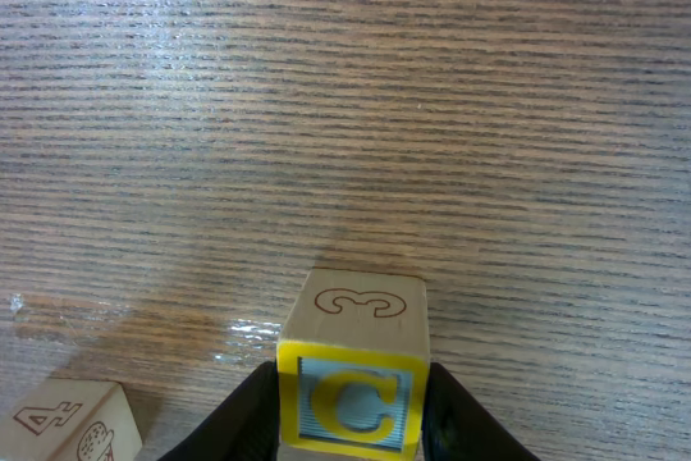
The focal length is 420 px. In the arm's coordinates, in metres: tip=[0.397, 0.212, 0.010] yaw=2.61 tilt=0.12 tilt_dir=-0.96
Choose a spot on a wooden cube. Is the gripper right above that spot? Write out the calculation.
Wooden cube: pixel (353, 339)
Where the gripper would land: (351, 381)
Gap right in the image: about 0.002 m
Gap up in the image: about 0.017 m
Image right, in the arm's axes = (cos(yaw), sin(yaw)) = (cos(2.61), sin(2.61)) = (-0.862, 0.507)
Image up, in the arm's axes = (-sin(yaw), cos(yaw)) = (-0.507, -0.862)
Move = gap right * image right + gap up * image up = 0.002 * (-0.862, 0.507) + 0.017 * (-0.507, -0.862) = (-0.010, -0.014) m
Target = tip + move = (0.397, 0.212) + (-0.010, -0.014) = (0.387, 0.198) m
Length of the move = sqrt((-0.010)^2 + (-0.014)^2) = 0.017 m
Lined up (within 0.02 m)? 0.017 < 0.02, so yes
